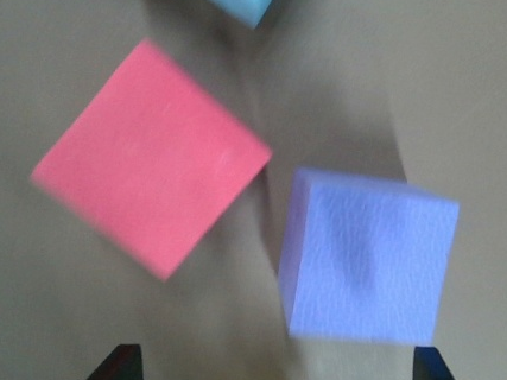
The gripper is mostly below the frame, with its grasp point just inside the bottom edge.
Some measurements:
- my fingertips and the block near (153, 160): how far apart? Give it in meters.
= 0.087
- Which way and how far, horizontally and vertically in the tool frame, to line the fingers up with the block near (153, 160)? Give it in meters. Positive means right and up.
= [-0.044, 0.075]
